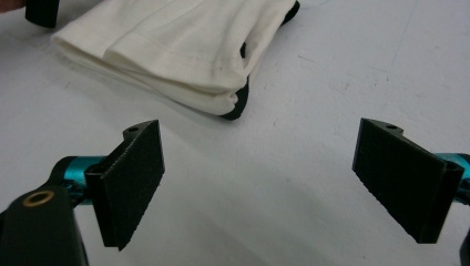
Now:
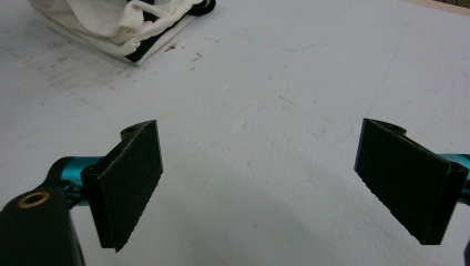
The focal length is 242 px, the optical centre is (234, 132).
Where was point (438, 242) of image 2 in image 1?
on the gripper
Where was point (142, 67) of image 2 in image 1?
hidden
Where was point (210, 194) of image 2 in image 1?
[239, 153]
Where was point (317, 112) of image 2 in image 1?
[338, 66]
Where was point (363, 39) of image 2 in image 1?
out of view
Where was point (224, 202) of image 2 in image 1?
[254, 159]
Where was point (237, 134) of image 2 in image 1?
[259, 95]
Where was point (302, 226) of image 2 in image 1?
[334, 175]
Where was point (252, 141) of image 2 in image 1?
[274, 100]
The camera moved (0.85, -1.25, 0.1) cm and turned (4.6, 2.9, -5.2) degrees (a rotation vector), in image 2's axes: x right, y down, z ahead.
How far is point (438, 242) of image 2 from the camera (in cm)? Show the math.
Same point in image 1: it moves with the camera, so can't triangulate
Depth by eye ≈ 7.1 cm
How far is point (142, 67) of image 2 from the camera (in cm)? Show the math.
Same point in image 1: hidden, so can't triangulate
Depth by eye ≈ 22.3 cm
